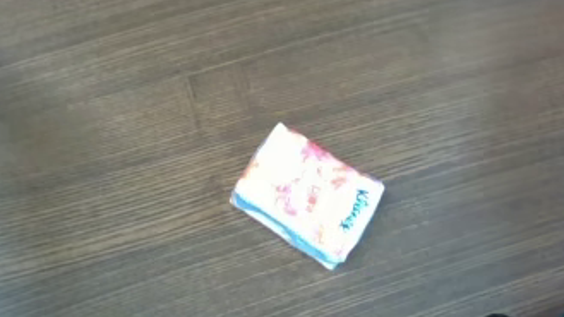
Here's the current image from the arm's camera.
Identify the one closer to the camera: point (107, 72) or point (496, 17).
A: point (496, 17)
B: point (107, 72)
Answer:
B
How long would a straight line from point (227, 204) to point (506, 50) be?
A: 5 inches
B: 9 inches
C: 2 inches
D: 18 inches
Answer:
B
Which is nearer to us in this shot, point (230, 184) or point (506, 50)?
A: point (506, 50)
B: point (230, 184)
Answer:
B
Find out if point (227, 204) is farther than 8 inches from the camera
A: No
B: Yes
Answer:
B
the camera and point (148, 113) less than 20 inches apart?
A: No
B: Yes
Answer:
B
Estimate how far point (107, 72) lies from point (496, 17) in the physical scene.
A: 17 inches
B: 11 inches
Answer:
B
